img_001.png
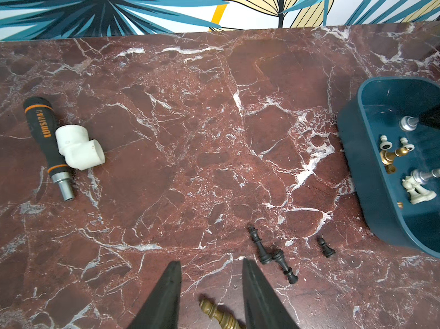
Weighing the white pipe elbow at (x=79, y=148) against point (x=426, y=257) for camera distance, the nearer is the white pipe elbow at (x=79, y=148).
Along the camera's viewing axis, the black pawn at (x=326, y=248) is 27.2 cm out.
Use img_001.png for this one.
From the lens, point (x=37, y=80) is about 29.7 cm away.
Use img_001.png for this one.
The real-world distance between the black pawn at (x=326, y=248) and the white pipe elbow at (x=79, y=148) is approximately 36.9 cm.
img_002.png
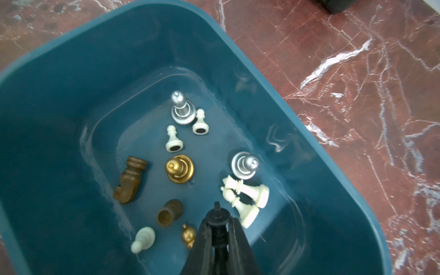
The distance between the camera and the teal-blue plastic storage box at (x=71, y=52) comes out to 10.9 cm.
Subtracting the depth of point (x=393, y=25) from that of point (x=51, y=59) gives -11.1 cm.
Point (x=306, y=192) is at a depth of 12.9 cm.
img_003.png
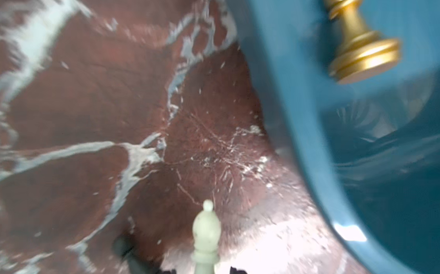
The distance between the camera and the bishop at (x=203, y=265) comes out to 9.3 cm.
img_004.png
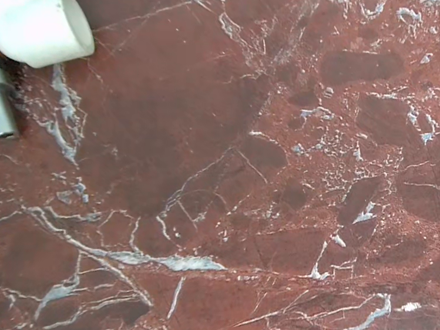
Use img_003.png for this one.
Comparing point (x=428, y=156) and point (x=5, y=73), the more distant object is point (x=428, y=156).
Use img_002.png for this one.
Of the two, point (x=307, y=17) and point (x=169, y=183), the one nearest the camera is point (x=169, y=183).
